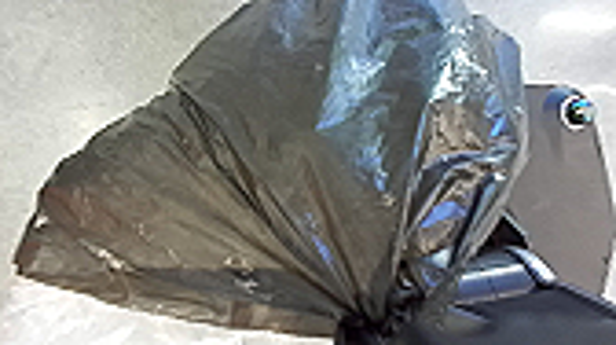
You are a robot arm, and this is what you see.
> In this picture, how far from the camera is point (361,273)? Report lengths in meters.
0.127 meters.
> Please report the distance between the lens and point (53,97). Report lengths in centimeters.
66.6 centimeters.
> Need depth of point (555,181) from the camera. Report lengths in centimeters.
50.1 centimeters.
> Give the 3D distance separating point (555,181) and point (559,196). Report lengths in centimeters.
2.2 centimeters.
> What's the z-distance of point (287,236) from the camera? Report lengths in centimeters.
13.6 centimeters.
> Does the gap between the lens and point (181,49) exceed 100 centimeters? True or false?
False.
